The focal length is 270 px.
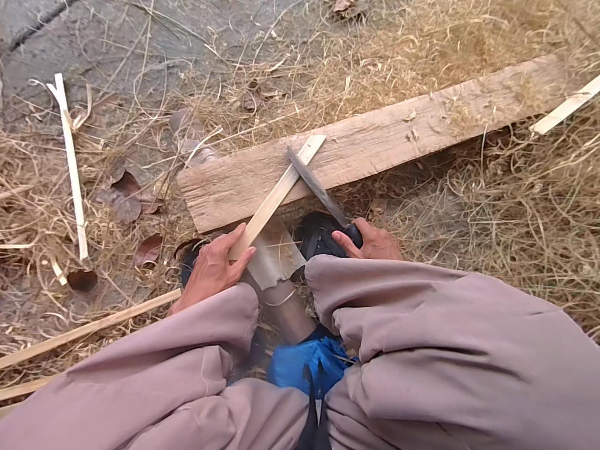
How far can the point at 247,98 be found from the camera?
64.2 cm

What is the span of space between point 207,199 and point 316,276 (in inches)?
9.73

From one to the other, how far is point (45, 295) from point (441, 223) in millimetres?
885

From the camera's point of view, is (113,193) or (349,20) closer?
(113,193)

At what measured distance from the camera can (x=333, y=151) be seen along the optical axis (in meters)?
0.539

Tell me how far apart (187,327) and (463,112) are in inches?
25.55

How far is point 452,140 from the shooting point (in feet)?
1.877

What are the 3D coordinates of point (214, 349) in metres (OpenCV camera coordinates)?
(-0.102, 0.149, 0.322)

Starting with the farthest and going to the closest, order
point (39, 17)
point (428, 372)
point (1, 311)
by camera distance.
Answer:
point (39, 17) → point (1, 311) → point (428, 372)

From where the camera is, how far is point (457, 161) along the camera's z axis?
623 millimetres

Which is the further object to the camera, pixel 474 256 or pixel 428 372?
pixel 474 256

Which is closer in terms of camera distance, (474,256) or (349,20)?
(474,256)

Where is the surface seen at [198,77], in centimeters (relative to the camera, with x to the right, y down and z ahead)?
(-24.5, -35.7, 65.2)

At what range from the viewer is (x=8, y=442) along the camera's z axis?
142mm

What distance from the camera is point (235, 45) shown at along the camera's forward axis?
2.196 ft

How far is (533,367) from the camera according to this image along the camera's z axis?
13.5 cm

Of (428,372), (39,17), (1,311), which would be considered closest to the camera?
(428,372)

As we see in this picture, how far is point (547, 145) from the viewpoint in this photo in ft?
2.018

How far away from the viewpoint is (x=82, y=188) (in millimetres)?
599

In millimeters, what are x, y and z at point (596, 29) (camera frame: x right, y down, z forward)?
(659, -434, 598)

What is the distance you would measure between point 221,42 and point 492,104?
0.644 metres

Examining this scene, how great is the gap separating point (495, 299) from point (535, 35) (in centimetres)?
80.2

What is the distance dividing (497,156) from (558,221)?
184 millimetres
